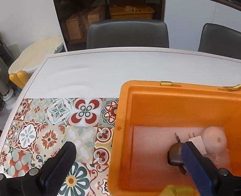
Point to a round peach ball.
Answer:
(215, 138)

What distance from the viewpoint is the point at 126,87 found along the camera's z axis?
0.243m

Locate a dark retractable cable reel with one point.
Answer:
(175, 154)

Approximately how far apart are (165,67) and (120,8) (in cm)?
90.8

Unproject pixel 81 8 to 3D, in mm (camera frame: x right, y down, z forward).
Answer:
(-366, -831, 1077)

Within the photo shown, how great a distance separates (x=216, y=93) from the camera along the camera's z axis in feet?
0.740

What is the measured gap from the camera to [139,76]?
1.556 ft

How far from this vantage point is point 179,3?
29.29 inches

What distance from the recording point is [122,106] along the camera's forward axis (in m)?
0.218

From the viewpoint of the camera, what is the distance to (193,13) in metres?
0.778

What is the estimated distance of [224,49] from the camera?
1.797 feet

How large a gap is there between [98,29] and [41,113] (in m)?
0.436

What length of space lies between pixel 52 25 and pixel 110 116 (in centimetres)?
145.3

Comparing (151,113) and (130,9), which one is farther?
(130,9)

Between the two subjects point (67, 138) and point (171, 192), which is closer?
point (171, 192)

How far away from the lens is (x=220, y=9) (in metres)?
0.693

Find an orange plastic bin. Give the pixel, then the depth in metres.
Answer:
[125,122], 0.204 metres

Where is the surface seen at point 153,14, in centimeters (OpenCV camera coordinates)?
(27.1, -71.7, 101.4)

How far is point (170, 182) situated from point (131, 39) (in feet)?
1.878

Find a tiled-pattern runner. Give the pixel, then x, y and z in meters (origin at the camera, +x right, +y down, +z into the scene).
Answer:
(57, 129), at (-0.181, 0.088, 0.365)

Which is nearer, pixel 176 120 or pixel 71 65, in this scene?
pixel 176 120
